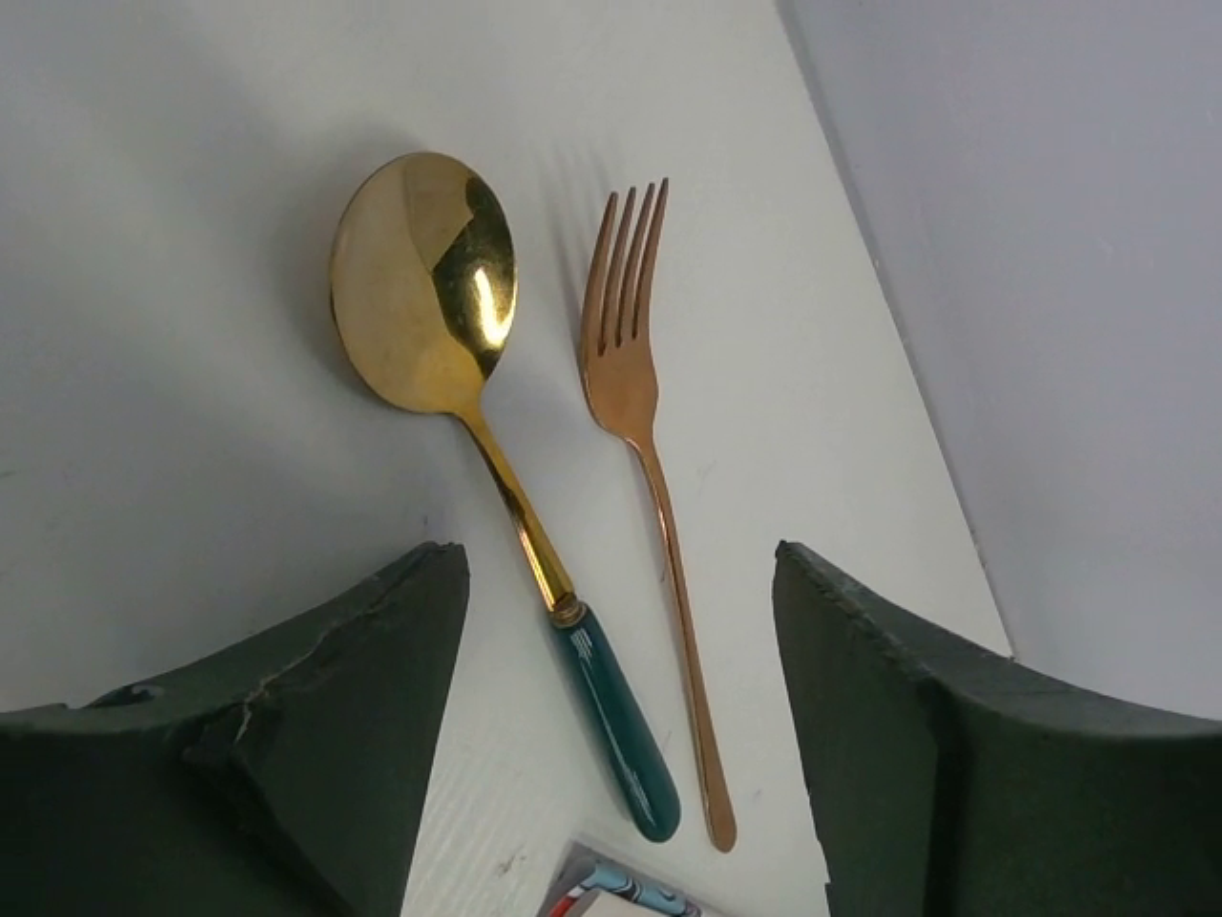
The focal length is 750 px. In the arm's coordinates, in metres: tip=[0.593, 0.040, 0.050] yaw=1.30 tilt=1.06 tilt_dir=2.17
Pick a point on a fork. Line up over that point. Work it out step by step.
Fork: at (617, 358)
Where the gripper would land: (534, 538)
Gap right in the picture: about 0.026 m
Gap up in the picture: about 0.038 m
Picture right, in the arm's axes = (cos(yaw), sin(yaw)) = (cos(1.30), sin(1.30)) = (0.267, 0.964)
Picture up, in the arm's axes = (-sin(yaw), cos(yaw)) = (-0.964, 0.267)
Move = gap right * picture right + gap up * picture up = 0.026 * (0.267, 0.964) + 0.038 * (-0.964, 0.267) = (-0.030, 0.035) m
Goal = tip + move = (0.593, 0.040) + (-0.030, 0.035) = (0.563, 0.075) m
Distance to move = sqrt((-0.030)^2 + 0.035^2) = 0.046 m
Lined up to begin with (within 0.02 m)? 0.046 >= 0.02, so no
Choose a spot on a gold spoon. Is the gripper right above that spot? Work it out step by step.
Gold spoon: at (422, 256)
Where the gripper would land: (534, 538)
Gap right in the picture: about -0.033 m
Gap up in the picture: about 0.056 m
Picture right, in the arm's axes = (cos(yaw), sin(yaw)) = (cos(1.30), sin(1.30)) = (0.267, 0.964)
Picture up, in the arm's axes = (-sin(yaw), cos(yaw)) = (-0.964, 0.267)
Move = gap right * picture right + gap up * picture up = -0.033 * (0.267, 0.964) + 0.056 * (-0.964, 0.267) = (-0.063, -0.017) m
Goal = tip + move = (0.593, 0.040) + (-0.063, -0.017) = (0.530, 0.023) m
Distance to move = sqrt((-0.063)^2 + (-0.017)^2) = 0.065 m
Lined up (within 0.02 m)? 0.065 >= 0.02, so no
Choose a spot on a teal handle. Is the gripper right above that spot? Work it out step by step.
Teal handle: at (638, 765)
Where the gripper would land: (534, 538)
Gap right in the picture: about 0.031 m
Gap up in the picture: about -0.066 m
Picture right, in the arm's axes = (cos(yaw), sin(yaw)) = (cos(1.30), sin(1.30)) = (0.267, 0.964)
Picture up, in the arm's axes = (-sin(yaw), cos(yaw)) = (-0.964, 0.267)
Move = gap right * picture right + gap up * picture up = 0.031 * (0.267, 0.964) + (-0.066) * (-0.964, 0.267) = (0.072, 0.012) m
Goal = tip + move = (0.593, 0.040) + (0.072, 0.012) = (0.665, 0.052) m
Distance to move = sqrt(0.072^2 + 0.012^2) = 0.073 m
Lined up (within 0.02 m)? 0.073 >= 0.02, so no
